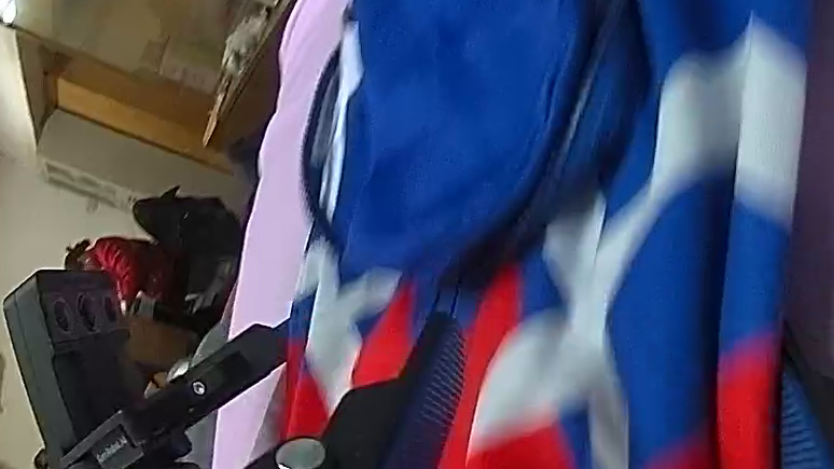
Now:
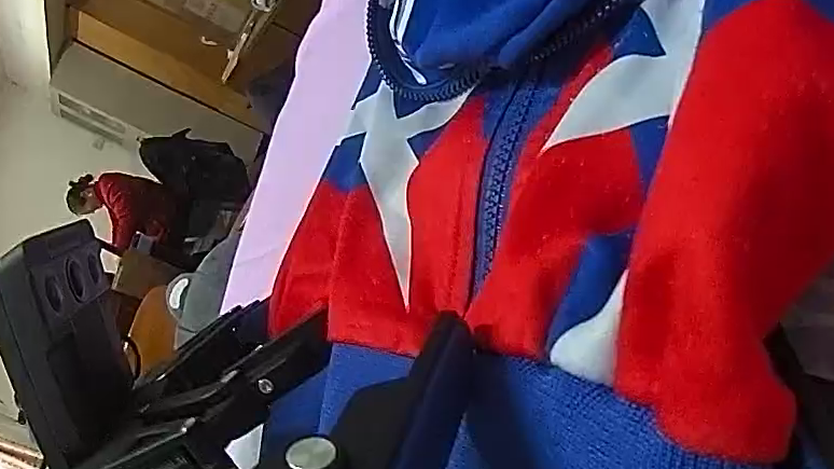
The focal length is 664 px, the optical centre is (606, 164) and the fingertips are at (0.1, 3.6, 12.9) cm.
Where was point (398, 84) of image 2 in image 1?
[338, 250]
